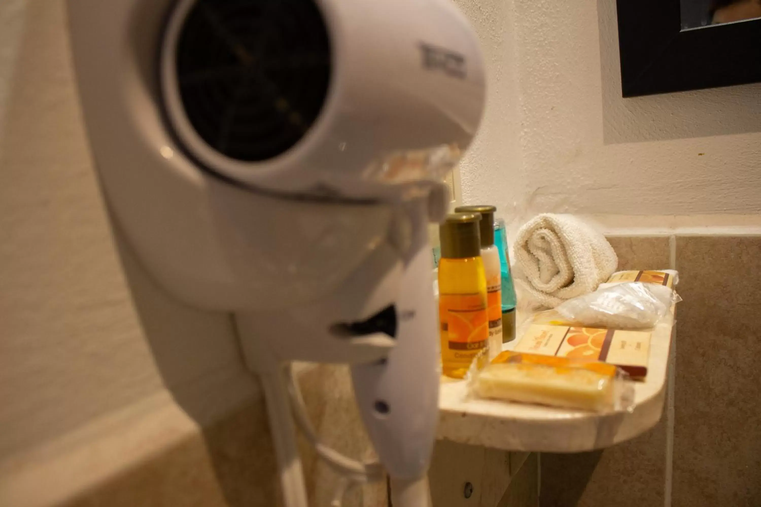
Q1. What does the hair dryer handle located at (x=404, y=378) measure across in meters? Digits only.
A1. 0.033

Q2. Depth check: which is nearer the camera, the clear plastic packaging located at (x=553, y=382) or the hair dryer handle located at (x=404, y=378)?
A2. hair dryer handle

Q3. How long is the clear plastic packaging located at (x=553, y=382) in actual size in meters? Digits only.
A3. 0.081

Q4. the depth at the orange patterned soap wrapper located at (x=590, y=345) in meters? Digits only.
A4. 0.381

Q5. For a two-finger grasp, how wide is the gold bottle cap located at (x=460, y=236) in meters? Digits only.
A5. 0.023

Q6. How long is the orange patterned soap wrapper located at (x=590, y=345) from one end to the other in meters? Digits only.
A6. 0.080

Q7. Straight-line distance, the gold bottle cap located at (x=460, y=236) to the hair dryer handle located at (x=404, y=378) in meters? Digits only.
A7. 0.115

